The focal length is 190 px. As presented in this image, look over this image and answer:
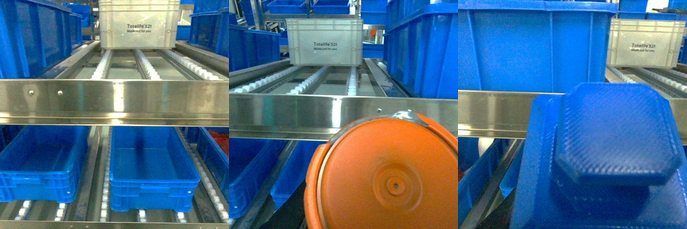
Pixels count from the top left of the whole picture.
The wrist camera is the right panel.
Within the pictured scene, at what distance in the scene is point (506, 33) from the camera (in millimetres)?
330

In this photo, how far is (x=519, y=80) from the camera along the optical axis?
0.360m

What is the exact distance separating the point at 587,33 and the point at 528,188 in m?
0.311

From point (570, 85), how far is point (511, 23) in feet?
0.462

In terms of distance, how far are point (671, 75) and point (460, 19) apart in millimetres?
914

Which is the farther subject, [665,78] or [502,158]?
[502,158]

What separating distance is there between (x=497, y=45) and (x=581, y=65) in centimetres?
15.0

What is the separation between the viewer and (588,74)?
0.349 m

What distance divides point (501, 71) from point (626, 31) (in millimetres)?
790

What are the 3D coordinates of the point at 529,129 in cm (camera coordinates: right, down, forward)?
(-1.6, 0.6, 7.4)

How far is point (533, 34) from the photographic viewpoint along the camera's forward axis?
329mm

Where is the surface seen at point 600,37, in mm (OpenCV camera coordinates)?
(48, -132, 333)

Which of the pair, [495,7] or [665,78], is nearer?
[495,7]

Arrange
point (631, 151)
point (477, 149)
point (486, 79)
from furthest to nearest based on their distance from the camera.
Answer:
point (477, 149), point (486, 79), point (631, 151)

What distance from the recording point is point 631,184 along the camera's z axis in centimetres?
5.6

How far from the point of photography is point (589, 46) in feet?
1.093

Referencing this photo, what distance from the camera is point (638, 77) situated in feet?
2.924

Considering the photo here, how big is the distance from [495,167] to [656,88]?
2.805 feet

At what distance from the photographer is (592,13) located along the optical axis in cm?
31.3

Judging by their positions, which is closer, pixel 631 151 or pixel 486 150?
pixel 631 151

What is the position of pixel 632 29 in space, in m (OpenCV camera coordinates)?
(0.297, -0.419, 0.951)

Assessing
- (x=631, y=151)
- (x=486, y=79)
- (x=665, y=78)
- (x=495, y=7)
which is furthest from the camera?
(x=665, y=78)

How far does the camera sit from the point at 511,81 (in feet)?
1.183
